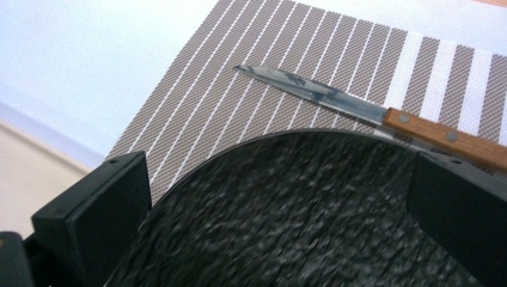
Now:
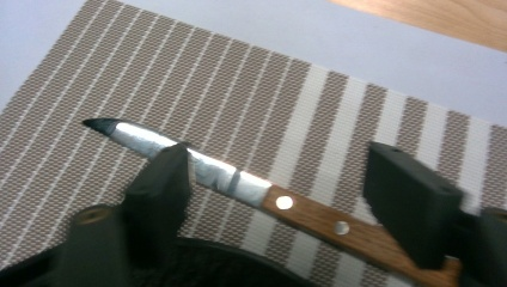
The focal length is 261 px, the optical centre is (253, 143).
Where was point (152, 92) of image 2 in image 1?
[284, 49]
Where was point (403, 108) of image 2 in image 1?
[490, 62]
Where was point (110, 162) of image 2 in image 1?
[257, 94]
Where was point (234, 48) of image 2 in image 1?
[345, 21]
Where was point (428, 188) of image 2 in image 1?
on the gripper
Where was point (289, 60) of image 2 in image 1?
[390, 29]
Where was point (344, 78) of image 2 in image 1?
[437, 41]
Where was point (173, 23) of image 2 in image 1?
[295, 3]
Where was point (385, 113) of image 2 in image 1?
[474, 65]
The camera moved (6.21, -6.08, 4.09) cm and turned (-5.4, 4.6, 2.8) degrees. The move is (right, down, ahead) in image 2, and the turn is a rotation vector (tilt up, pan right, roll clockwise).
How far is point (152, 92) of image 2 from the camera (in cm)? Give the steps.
Match in image 1: (284, 49)
Lens distortion: small
Without the rotation = (284, 49) rotated by (5.4, -4.6, -2.8) degrees = (258, 20)
Disparity in x = 258 - 152 = 106 px
Pixels from centre = 258 - 253 = 5 px
Depth = (focal length * move right - pixels from centre * move ahead) / disparity = (261 * 6.21 - 5 * 4.09) / 106 = (1620.81 - 20.45) / 106 = 1600.36 / 106 = 15.1 cm
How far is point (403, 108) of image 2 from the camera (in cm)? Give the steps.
Match in image 1: (490, 62)
Lens distortion: small
Without the rotation = (490, 62) rotated by (5.4, -4.6, -2.8) degrees = (457, 30)
Disparity in y = 30 - 108 = -78 px
Pixels from centre = 30 - 143 = -113 px
Depth = (focal length * move down - pixels from centre * move ahead) / disparity = (261 * (-6.08) - (-113) * 4.09) / (-78) = (-1586.88 - (-462.17)) / (-78) = -1124.71 / (-78) = 14.4 cm
